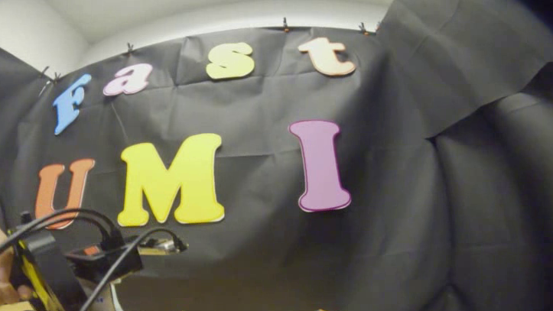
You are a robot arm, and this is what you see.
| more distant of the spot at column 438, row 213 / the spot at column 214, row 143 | The spot at column 214, row 143 |
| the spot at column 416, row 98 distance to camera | 27.8 inches |
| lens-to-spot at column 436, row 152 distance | 24.8 inches |
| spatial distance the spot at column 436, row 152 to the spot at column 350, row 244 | 16.2 inches |
